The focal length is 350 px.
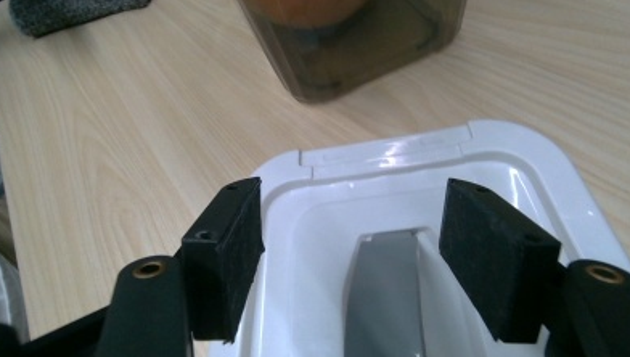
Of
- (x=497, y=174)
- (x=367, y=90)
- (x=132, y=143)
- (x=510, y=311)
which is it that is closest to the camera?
(x=510, y=311)

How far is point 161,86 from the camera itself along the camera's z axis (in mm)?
289

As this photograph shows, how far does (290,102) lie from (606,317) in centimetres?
21.1

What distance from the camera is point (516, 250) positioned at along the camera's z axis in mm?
68

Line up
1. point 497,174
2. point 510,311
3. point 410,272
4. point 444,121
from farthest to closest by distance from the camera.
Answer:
point 444,121, point 497,174, point 410,272, point 510,311

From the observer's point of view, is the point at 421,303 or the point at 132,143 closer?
the point at 421,303

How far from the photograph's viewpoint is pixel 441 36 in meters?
0.222

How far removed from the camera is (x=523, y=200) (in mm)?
165

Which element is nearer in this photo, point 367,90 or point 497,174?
point 497,174

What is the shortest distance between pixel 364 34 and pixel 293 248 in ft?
0.409

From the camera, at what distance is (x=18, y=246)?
230 mm

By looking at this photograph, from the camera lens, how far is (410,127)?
205 mm

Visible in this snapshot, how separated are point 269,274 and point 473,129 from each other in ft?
0.422

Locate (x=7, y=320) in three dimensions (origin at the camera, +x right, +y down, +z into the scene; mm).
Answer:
(-256, 118, 293)

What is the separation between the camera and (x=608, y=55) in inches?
7.81

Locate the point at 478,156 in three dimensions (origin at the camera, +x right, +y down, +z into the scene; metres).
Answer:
(0.084, -0.011, 0.179)

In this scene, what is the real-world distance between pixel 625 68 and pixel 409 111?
119 mm

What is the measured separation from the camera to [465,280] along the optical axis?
0.287 ft

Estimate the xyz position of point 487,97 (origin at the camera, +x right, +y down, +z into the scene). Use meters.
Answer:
(0.102, -0.048, 0.203)

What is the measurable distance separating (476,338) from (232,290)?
0.113 meters

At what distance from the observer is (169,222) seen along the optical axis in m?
0.210

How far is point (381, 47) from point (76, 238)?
8.85 inches

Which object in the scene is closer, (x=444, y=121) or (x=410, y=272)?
(x=410, y=272)
